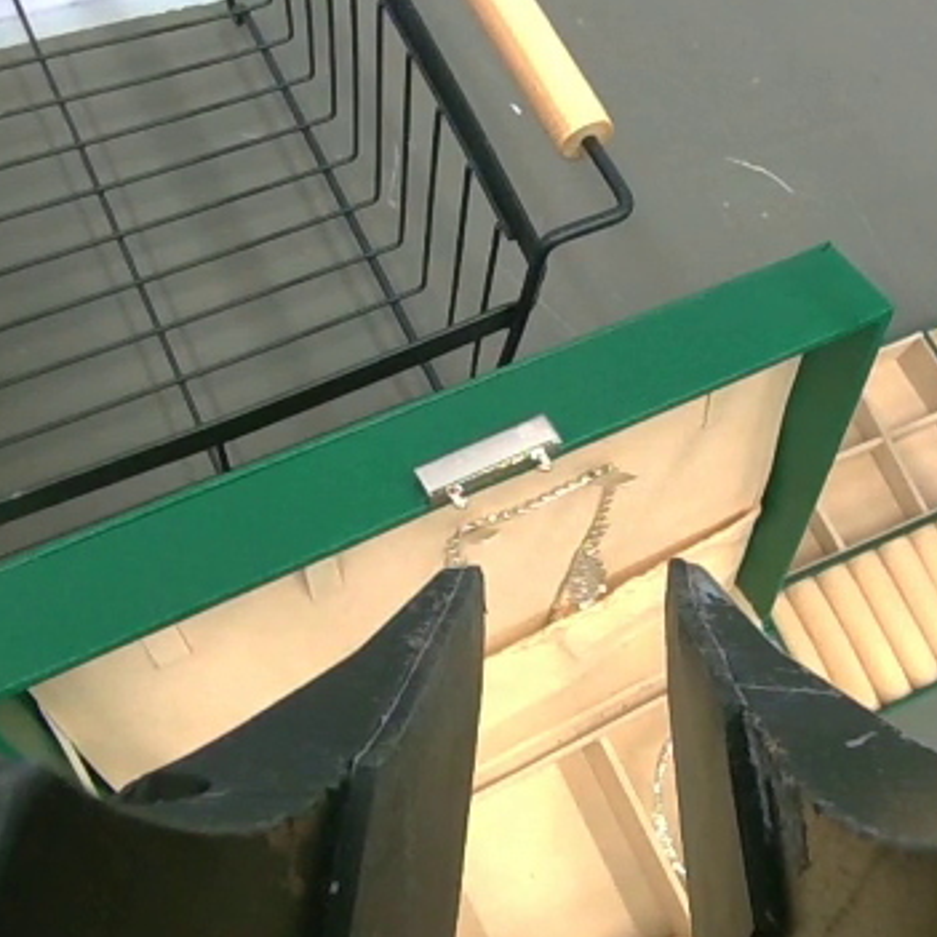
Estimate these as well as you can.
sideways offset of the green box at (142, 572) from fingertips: 8.7cm left
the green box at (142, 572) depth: 21.3cm
